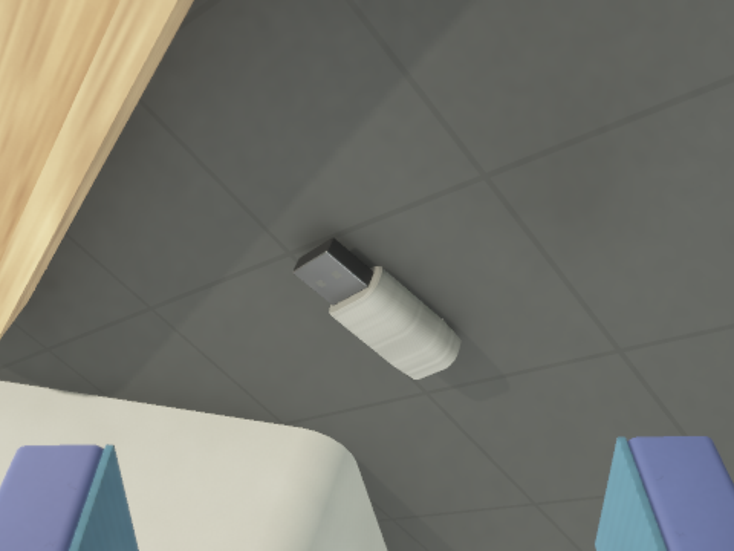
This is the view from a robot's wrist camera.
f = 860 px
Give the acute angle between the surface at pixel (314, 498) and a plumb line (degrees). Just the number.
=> 0
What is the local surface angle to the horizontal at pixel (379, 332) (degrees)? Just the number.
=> 0
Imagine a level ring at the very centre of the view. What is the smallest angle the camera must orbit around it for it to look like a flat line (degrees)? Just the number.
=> 40
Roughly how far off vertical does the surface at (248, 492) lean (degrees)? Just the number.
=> 0
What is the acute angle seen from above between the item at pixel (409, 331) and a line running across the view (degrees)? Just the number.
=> 42
